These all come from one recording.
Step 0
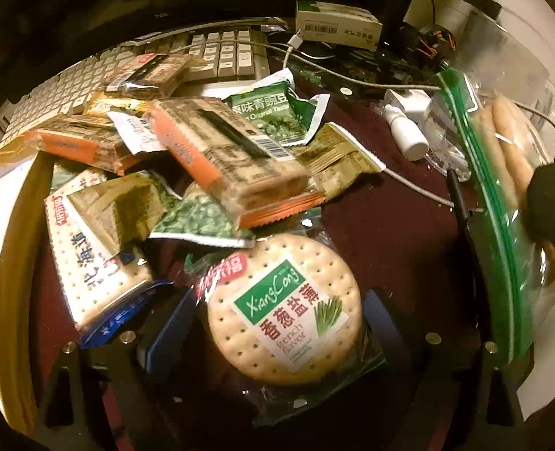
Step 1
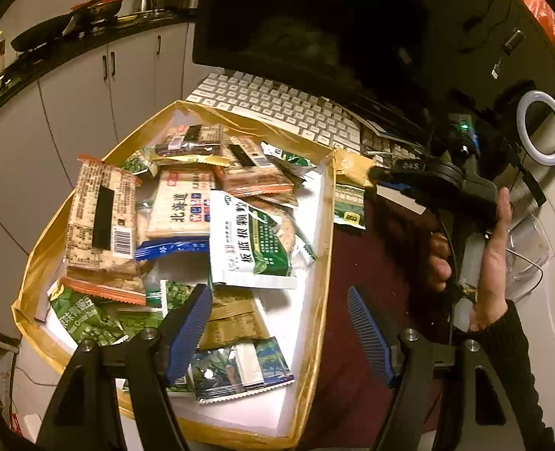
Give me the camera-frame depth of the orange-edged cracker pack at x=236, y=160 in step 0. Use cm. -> 11
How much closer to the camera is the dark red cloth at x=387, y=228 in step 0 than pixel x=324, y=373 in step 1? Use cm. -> 2
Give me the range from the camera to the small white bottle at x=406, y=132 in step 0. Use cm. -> 15
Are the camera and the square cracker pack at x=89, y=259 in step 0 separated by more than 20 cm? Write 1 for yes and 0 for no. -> 0
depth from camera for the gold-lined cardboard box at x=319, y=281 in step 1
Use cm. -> 18
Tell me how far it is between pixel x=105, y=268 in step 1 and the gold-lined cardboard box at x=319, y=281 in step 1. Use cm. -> 16
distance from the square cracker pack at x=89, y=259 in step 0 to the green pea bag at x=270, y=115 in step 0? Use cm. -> 15
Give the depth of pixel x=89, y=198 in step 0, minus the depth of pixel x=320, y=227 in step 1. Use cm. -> -13
